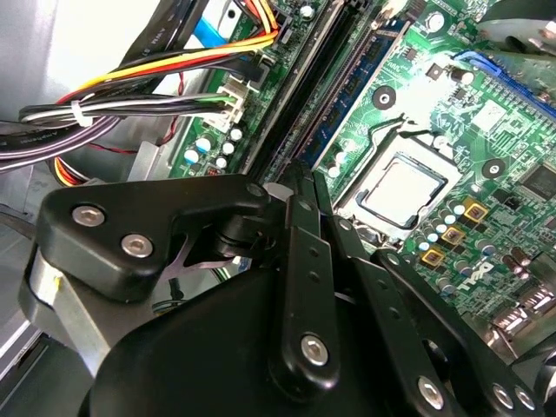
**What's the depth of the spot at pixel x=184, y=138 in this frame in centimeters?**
18.9 centimeters.

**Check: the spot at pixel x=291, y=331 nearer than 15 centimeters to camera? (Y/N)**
Y.

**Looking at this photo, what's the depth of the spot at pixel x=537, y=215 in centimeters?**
20.0 centimeters.

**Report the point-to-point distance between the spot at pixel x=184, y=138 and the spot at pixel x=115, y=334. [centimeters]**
13.8 centimeters.

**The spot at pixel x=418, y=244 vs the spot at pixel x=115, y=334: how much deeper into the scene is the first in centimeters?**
14.0 centimeters.

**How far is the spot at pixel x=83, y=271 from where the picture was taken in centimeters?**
7.1 centimeters.

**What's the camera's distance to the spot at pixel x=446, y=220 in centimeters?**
19.7 centimeters.

